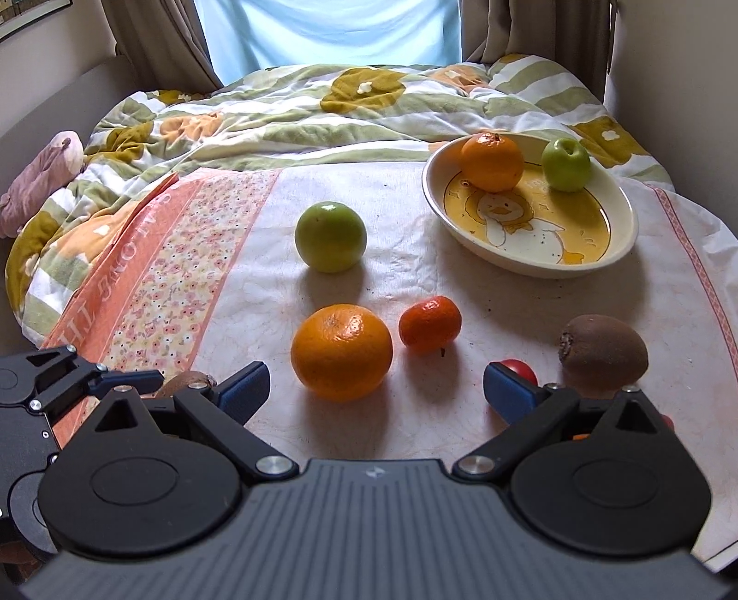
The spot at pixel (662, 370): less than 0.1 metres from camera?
no
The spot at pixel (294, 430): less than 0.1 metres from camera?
no
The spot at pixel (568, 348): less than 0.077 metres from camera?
no
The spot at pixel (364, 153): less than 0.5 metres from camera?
no
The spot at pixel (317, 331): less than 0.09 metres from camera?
no
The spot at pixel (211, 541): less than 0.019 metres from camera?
no
